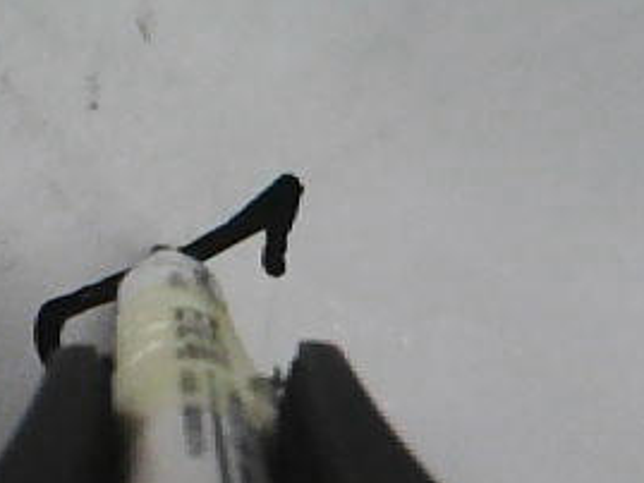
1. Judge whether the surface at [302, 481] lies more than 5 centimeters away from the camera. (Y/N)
Y
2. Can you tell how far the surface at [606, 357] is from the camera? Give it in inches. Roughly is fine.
around 7 inches
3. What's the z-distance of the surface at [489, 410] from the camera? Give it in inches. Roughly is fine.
around 7 inches
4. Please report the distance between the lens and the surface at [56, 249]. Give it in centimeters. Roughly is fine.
around 19 centimeters
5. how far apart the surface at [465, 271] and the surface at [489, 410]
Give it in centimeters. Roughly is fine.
around 2 centimeters
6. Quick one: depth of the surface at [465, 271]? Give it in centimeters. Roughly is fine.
around 18 centimeters
